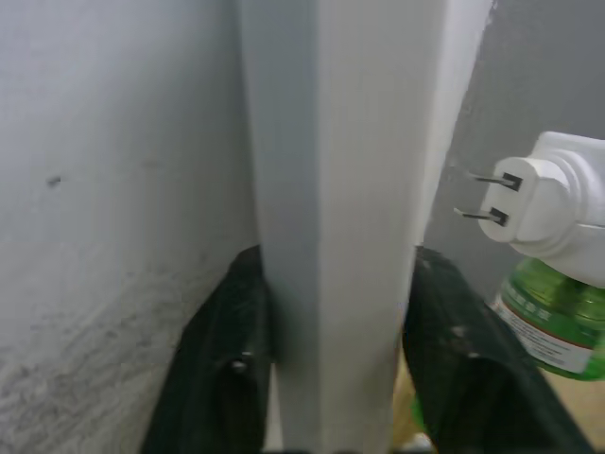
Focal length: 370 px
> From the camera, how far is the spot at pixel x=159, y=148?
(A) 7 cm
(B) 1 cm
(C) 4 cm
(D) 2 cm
(A) 7 cm
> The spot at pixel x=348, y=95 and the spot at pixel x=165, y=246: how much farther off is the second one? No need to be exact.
3 cm
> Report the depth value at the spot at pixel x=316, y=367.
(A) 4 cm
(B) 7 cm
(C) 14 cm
(B) 7 cm
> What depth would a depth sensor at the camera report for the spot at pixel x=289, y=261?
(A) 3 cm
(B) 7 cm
(B) 7 cm
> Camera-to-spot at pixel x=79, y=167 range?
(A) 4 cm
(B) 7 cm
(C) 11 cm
(B) 7 cm
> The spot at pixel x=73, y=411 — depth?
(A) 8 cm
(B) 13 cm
(A) 8 cm
